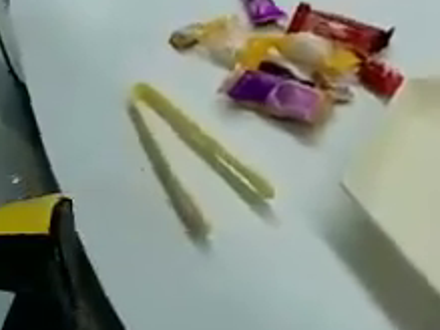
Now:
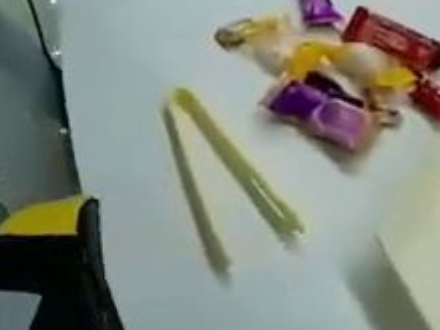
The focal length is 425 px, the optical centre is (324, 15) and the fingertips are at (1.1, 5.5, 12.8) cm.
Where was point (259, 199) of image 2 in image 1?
[228, 175]
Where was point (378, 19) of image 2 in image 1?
[320, 12]
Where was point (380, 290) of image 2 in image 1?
[360, 242]
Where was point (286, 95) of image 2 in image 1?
[243, 82]
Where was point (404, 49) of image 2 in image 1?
[347, 35]
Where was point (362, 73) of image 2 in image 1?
[310, 59]
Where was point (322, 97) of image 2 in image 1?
[276, 80]
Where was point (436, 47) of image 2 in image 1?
[376, 32]
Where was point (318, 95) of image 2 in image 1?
[272, 79]
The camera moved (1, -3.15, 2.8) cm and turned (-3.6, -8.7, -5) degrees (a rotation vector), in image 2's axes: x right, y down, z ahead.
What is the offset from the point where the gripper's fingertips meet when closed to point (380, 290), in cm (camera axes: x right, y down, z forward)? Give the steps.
In image 1: (360, 242)
Lens distortion: too large to triangulate
Depth ≈ 19.7 cm
Right of the camera ≈ 3.1 cm
Down from the camera ≈ 15.1 cm
Offset = (right, down, depth) - fingertips = (3.1, 15.1, 19.7) - (1.1, 5.5, 12.8) = (2.0, 9.6, 6.9) cm
Would the fingertips close on that exact spot? no
